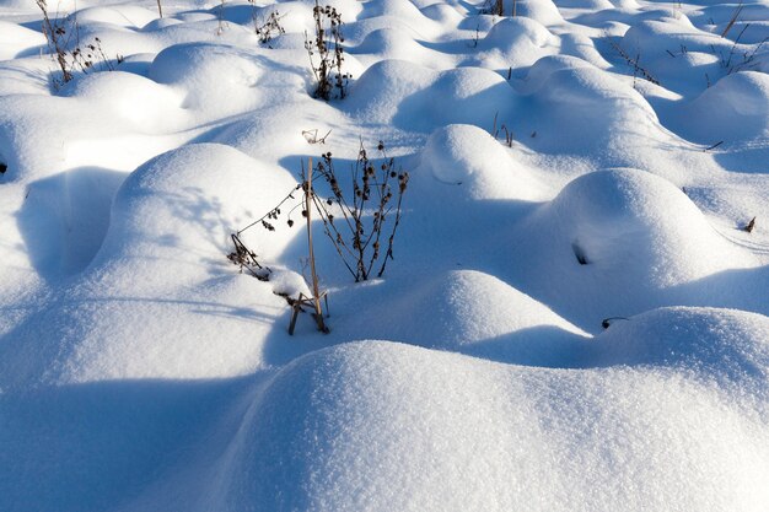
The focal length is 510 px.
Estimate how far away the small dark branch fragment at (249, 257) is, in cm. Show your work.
Edges: (230, 236), (270, 278)
Real span ≈ 23.9 cm
Span in pixels = √((270 - 230)² + (278 - 236)²) = 58 px
Distance from the camera = focal length × real span / span in pixels = 510 × 23.9 / 58 = 210.2 cm
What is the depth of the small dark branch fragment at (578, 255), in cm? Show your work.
Edges: (574, 242), (584, 265)
Real span ≈ 10.4 cm
Span in pixels = √((584 - 574)² + (265 - 242)²) = 25 px
Distance from the camera = focal length × real span / span in pixels = 510 × 10.4 / 25 = 212.2 cm
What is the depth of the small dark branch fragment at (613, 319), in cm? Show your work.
Edges: (602, 328), (627, 317)
Real span ≈ 10.0 cm
Span in pixels = √((627 - 602)² + (328 - 317)²) = 27 px
Distance from the camera = focal length × real span / span in pixels = 510 × 10.0 / 27 = 188.9 cm
